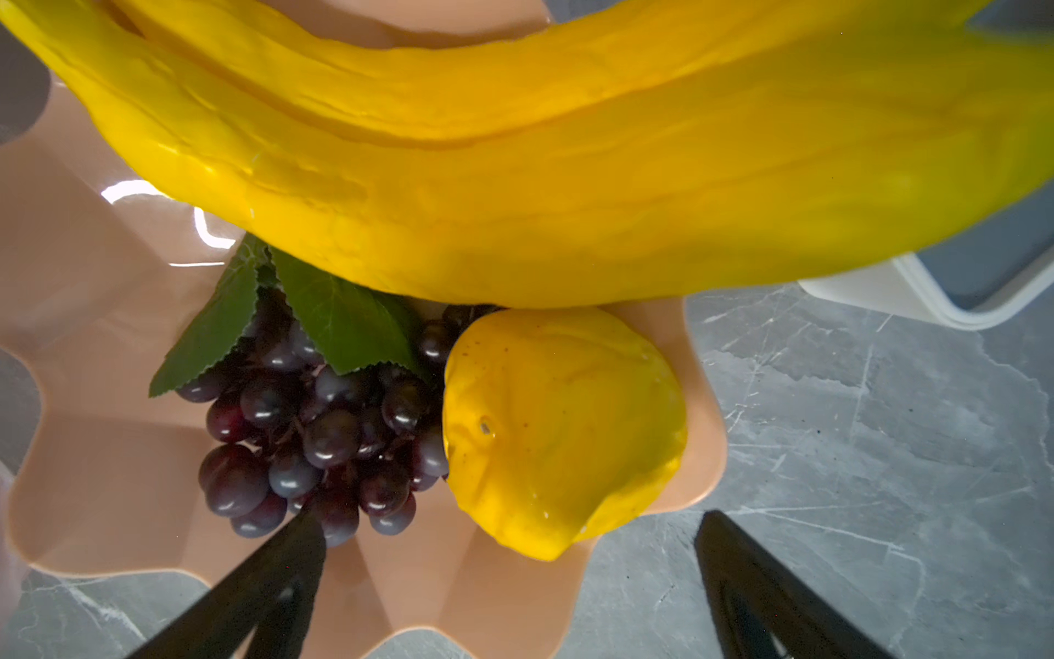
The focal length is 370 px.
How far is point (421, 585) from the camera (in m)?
0.161
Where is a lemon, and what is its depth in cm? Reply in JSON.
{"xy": [565, 426], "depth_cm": 9.4}
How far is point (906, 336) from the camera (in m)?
0.188
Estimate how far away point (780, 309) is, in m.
0.185
